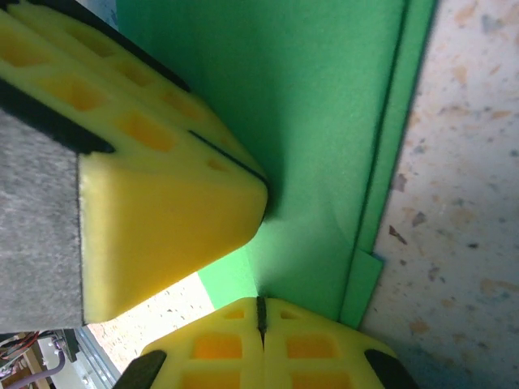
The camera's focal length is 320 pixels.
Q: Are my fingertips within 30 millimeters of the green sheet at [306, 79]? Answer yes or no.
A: No.
